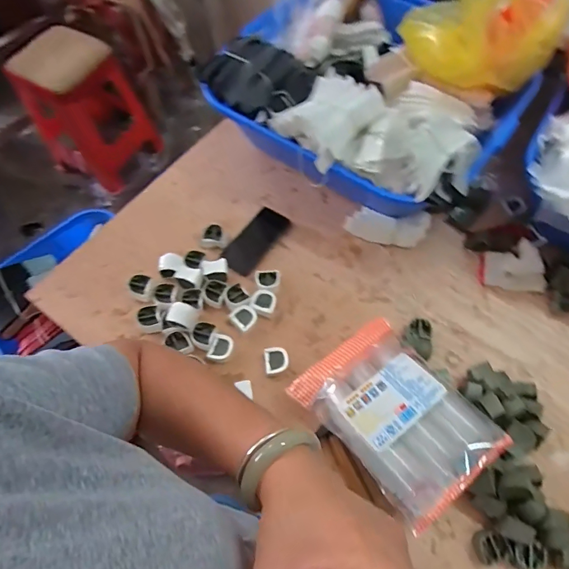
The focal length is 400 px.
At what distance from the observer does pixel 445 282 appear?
0.811 meters

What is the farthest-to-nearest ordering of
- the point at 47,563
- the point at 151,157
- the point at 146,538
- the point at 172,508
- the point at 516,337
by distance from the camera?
the point at 151,157 > the point at 516,337 > the point at 172,508 > the point at 146,538 > the point at 47,563

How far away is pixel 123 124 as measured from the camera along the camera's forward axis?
213.0 cm

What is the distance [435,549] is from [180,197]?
34.28 inches

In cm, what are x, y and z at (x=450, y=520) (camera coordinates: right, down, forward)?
(26.2, 37.1, 60.3)

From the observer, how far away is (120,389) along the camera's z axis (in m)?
0.330

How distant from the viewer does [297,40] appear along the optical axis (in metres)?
1.002

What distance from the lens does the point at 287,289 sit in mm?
817

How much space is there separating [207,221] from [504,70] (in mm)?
655

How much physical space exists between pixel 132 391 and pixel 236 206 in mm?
669

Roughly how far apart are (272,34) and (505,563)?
45.08 inches

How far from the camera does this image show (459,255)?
82.6 centimetres

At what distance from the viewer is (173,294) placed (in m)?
0.808

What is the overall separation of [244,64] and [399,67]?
32.8cm

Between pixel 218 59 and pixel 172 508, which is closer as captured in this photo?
pixel 172 508

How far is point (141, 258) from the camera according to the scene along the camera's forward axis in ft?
2.980

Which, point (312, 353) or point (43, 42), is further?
point (43, 42)

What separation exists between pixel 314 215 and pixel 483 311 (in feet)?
1.332

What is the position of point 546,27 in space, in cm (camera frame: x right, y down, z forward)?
(46.6, -45.5, 73.5)

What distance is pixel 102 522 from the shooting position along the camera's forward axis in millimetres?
209

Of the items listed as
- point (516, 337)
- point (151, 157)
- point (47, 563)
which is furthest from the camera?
point (151, 157)

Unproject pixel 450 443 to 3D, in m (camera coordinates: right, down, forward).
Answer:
(0.243, 0.233, 0.568)

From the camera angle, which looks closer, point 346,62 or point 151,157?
point 346,62
